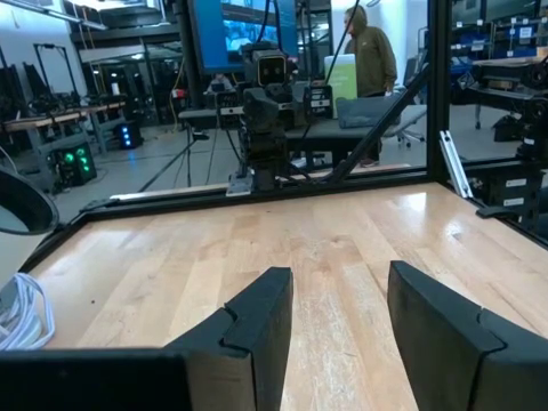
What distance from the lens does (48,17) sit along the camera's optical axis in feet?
15.61

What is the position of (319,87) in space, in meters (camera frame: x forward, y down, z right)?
(0.610, -0.195, 0.075)

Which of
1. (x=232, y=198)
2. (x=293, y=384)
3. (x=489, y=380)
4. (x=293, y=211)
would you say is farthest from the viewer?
(x=232, y=198)

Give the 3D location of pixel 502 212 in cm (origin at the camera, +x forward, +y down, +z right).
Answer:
(55.2, 1.2, 36.1)

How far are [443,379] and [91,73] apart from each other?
5575mm

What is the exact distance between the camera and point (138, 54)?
15.907ft

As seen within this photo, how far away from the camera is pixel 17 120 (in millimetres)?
3842

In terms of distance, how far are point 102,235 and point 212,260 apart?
26.3 cm

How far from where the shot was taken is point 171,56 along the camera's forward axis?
4.87 metres

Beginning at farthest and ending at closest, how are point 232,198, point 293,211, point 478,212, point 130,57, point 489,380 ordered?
point 130,57 → point 232,198 → point 293,211 → point 478,212 → point 489,380

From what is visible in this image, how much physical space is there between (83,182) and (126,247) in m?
3.88

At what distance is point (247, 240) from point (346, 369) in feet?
1.02

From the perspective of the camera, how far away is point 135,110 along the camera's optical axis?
5.01m

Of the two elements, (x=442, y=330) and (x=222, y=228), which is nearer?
(x=442, y=330)

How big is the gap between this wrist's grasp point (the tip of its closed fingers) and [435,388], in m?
0.04

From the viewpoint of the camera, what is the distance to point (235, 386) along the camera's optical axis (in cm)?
5.0

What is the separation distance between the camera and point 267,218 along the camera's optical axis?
665mm

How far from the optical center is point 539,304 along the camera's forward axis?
348mm

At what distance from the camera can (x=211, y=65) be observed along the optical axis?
1233 millimetres

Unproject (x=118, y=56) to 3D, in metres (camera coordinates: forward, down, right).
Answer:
(4.845, -1.885, -1.960)

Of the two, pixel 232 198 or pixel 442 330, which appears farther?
pixel 232 198

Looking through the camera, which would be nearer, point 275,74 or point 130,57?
point 275,74

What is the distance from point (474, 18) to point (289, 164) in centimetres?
419.0

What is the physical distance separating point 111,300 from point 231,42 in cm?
101.0

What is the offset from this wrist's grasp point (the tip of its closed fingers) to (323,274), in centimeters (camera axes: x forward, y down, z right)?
(35.3, 6.7, 4.4)

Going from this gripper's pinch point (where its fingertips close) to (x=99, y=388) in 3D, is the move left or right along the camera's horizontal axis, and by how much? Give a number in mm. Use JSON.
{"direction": "left", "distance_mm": 36}

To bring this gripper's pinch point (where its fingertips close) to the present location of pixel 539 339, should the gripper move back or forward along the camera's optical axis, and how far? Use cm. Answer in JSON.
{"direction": "back", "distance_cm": 4.9}
